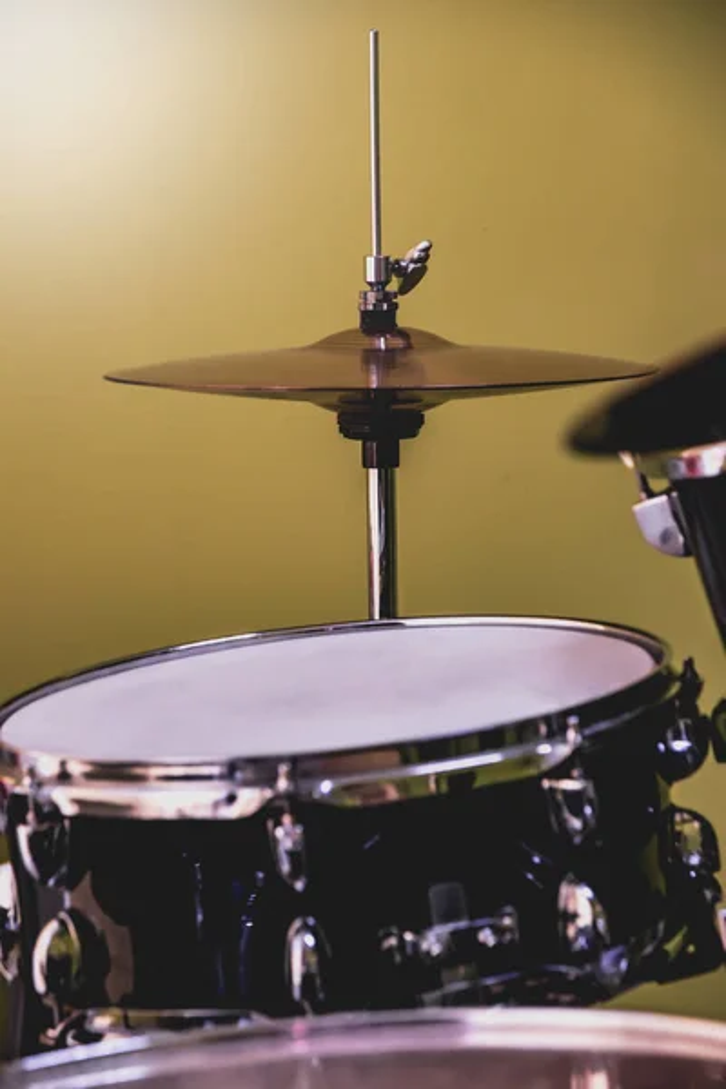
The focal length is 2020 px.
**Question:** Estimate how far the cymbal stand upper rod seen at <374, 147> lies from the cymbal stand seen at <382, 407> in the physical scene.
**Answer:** ~0.5 feet

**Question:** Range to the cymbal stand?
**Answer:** ~4.3 feet

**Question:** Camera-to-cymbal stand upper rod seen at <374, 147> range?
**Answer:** ~4.2 feet

